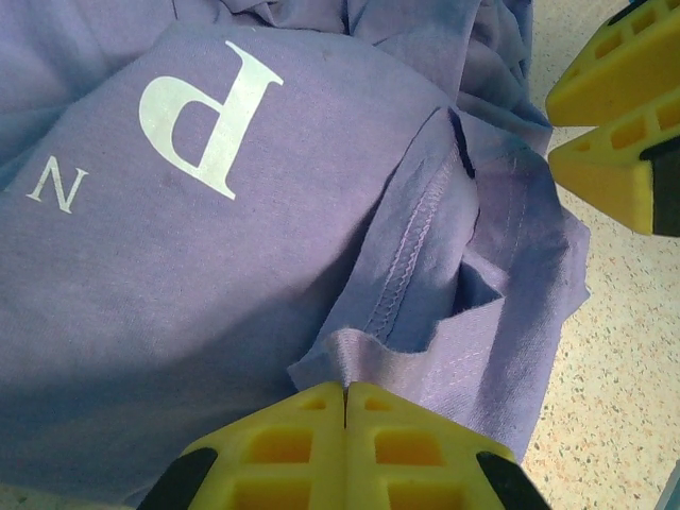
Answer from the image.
what depth is the point at (306, 305) at
[a] 20.7cm
[b] 14.6cm
Answer:
[b]
Guess how far the point at (635, 472) is from the lens.
[a] 22.0cm
[b] 11.8cm
Answer:
[a]
Which is at less depth: the point at (31, 122) or the point at (205, 449)?
[a] the point at (205, 449)
[b] the point at (31, 122)
Answer:
[a]
Compared with the point at (318, 418), is the point at (182, 177) closer to the camera?
[a] No
[b] Yes
Answer:
[a]
How far is the point at (205, 449) away from the point at (318, 418) (cm)?
Answer:
2.0cm
Work out how far the point at (466, 288) is from the camera's viewpoint.
[a] 14.5cm
[b] 24.6cm
[c] 41.9cm
Answer:
[a]
Now find how far the point at (466, 288) is from the point at (306, 305).
[a] 13.1cm
[b] 8.6cm
[c] 5.7cm
Answer:
[c]
